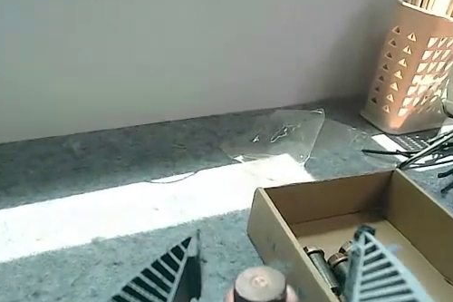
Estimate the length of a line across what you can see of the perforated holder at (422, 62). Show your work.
Actual size ≈ 15.4 cm
Edges: (395, 133), (437, 14)
Size in pixels = sqrt((437 - 395)^2 + (133 - 14)^2) = 126 px
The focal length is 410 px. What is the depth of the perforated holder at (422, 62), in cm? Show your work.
Depth = focal length * actual size / size in pixels = 410 * 15.4 / 126 = 50.1 cm
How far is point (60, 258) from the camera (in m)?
0.317
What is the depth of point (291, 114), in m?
0.520
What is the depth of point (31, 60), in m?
0.402
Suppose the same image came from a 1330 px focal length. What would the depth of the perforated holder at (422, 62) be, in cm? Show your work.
Depth = focal length * actual size / size in pixels = 1330 * 15.4 / 126 = 162.6 cm
